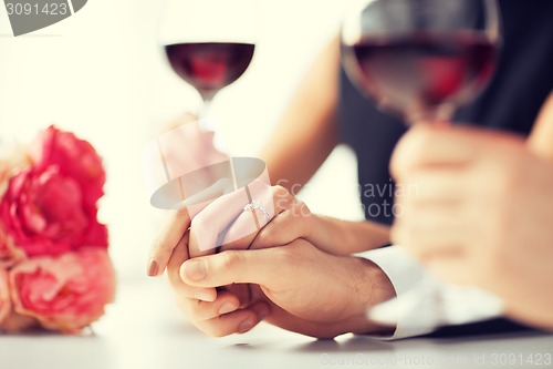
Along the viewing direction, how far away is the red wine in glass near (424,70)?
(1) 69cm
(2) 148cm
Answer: 1
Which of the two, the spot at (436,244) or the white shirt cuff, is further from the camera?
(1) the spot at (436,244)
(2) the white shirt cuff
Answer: 2
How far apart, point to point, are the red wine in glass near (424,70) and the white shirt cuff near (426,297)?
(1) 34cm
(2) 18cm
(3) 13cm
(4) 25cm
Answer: 2
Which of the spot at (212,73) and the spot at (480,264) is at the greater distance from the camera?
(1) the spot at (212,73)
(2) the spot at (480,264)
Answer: 1
